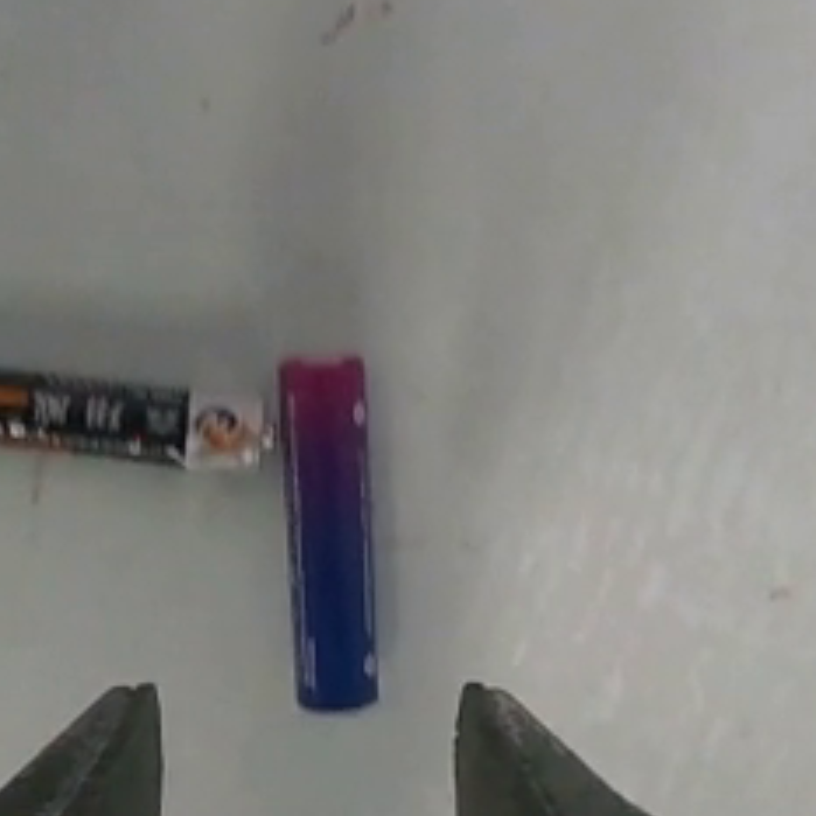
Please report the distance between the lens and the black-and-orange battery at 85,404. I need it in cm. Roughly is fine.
16 centimeters or so.
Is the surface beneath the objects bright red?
No, it's light grey.
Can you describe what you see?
Two batteries, one purple and blue and the other black with a white end, lie on a pale grey surface, with my dark gripper fingers at the bottom of the view.
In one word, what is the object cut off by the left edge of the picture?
Battery
